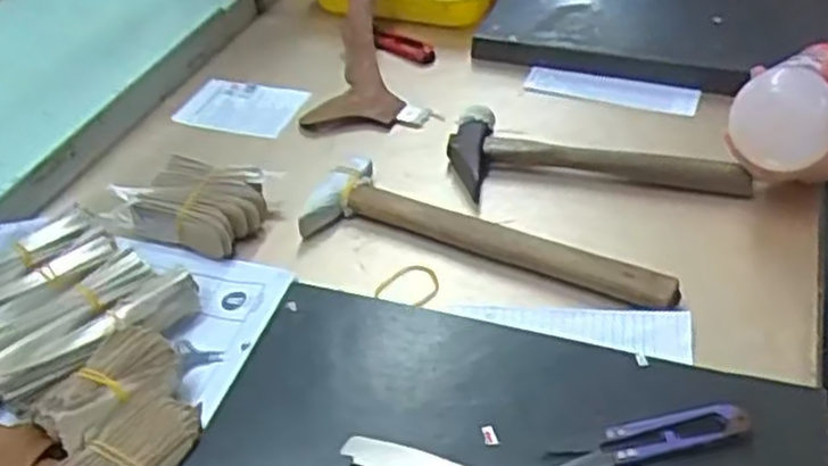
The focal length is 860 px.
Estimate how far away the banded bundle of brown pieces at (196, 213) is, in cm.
59.1
